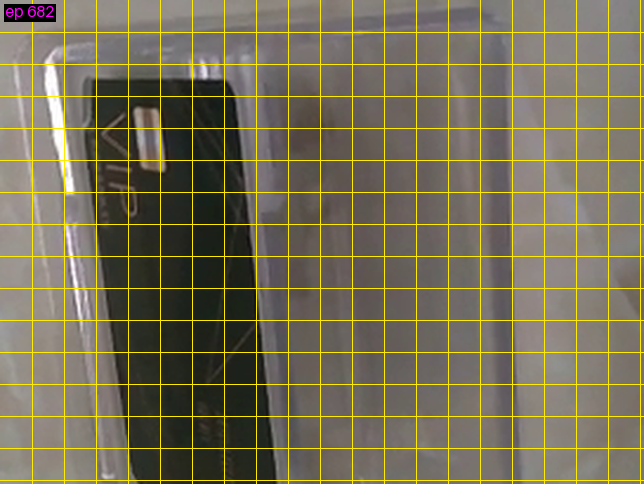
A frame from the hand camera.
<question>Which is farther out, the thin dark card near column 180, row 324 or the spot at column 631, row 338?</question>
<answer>the spot at column 631, row 338</answer>
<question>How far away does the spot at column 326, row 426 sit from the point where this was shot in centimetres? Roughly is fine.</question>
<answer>20cm</answer>
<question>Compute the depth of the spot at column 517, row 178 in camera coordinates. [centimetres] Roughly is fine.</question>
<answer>19cm</answer>
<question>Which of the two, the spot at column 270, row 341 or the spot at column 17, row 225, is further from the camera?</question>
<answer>the spot at column 17, row 225</answer>
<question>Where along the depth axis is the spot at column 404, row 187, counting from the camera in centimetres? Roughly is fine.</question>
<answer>19cm</answer>
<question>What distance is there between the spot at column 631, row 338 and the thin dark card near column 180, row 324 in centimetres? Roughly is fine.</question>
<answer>10cm</answer>
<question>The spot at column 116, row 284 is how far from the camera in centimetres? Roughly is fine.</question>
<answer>17cm</answer>
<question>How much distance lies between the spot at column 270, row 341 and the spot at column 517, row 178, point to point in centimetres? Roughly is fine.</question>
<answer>7cm</answer>
